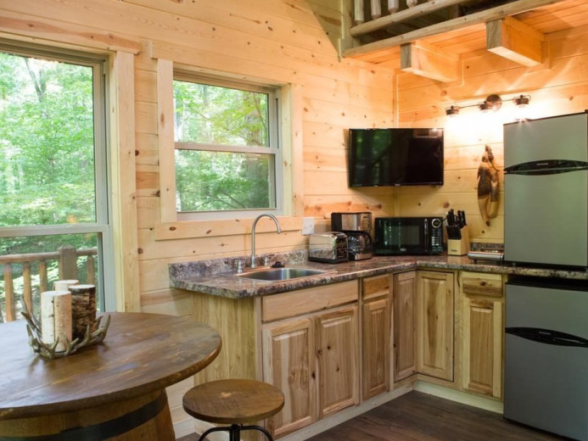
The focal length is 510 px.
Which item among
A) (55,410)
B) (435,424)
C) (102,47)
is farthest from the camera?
(435,424)

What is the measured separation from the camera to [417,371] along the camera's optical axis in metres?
3.53

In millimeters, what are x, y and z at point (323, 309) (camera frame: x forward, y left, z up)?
(2840, -164, -492)

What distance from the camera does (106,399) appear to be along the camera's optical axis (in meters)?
1.24

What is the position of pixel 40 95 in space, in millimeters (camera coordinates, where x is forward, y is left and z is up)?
(2494, 1251, 617)

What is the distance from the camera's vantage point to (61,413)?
1.25m

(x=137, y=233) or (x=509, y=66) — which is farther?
(x=509, y=66)

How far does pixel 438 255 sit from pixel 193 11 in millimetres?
2347

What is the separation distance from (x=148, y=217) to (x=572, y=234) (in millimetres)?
2297

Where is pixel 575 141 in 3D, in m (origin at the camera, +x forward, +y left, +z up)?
(2.77, -1.51, 0.43)

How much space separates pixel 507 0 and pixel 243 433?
3.20 meters

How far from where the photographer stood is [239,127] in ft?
10.9

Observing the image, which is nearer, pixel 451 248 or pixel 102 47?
pixel 102 47

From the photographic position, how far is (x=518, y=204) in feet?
9.84

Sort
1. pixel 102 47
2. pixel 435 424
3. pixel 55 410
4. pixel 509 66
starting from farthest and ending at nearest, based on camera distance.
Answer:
pixel 509 66
pixel 435 424
pixel 102 47
pixel 55 410

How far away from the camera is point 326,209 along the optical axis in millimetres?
3738

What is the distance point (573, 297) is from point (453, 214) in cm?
126

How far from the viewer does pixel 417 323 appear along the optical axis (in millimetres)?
3507

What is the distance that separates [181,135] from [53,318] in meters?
1.68

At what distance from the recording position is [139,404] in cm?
149

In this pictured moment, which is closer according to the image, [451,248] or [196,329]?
[196,329]

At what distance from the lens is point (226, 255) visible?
309 centimetres

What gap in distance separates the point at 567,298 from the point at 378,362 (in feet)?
3.73
